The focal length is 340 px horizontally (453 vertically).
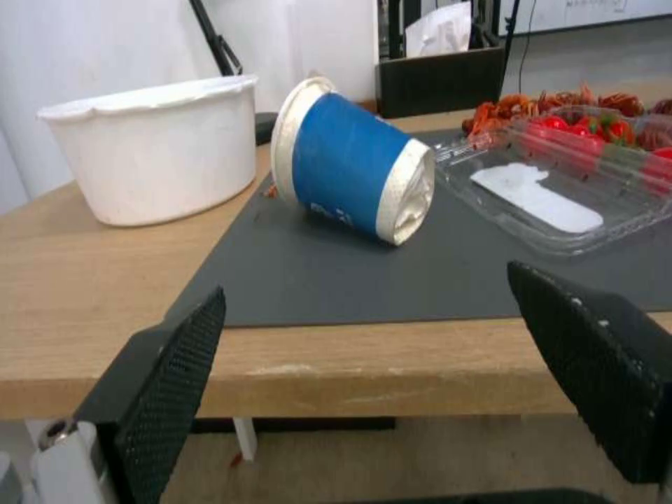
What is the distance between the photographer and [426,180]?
260 millimetres

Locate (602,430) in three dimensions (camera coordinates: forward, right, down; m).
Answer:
(0.078, 0.063, 0.030)

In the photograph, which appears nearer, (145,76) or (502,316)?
(502,316)

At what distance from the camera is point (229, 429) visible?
44.50 inches

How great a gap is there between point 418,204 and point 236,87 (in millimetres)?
204

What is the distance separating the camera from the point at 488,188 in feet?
1.027

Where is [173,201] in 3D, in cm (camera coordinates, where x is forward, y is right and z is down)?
(33.9, -15.9, -4.2)

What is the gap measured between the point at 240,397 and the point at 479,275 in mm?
152

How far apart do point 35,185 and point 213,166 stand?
0.795m

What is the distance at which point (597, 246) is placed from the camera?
21.6cm

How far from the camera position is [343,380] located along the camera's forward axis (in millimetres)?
166

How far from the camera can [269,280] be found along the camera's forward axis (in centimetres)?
23.8

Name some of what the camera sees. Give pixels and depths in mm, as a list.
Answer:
- blue cup (351, 169): 246 mm

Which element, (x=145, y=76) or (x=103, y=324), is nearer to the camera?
(x=103, y=324)

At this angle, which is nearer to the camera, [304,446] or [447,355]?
[447,355]

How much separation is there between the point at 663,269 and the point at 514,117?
8.90 inches

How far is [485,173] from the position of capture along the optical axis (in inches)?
13.27

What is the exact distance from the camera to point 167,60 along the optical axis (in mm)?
736
